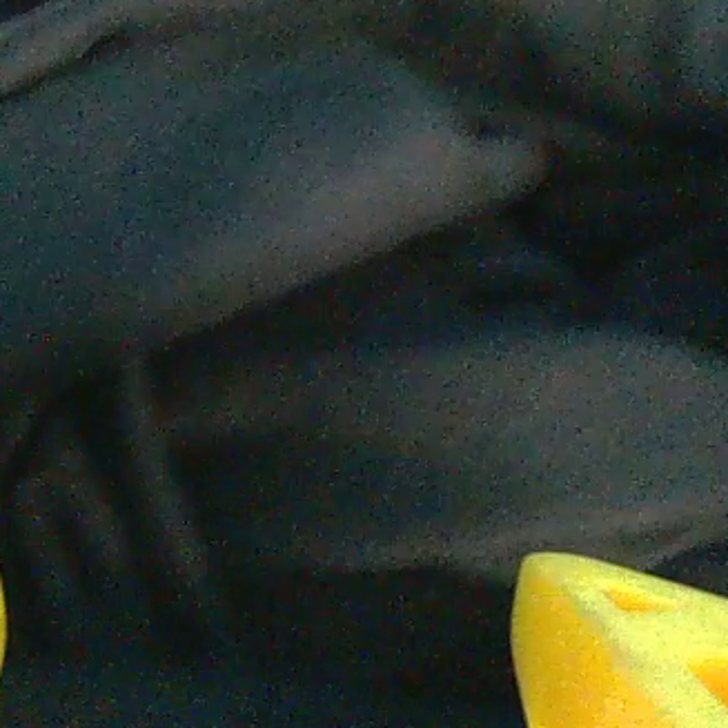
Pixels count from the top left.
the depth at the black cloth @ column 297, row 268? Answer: Seen from the camera, the black cloth @ column 297, row 268 lies at a depth of 13.3 centimeters.
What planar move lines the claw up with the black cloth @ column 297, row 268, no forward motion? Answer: Getting the TCP in line with the black cloth @ column 297, row 268 takes 0.6 centimeters right and 1.4 centimeters up.
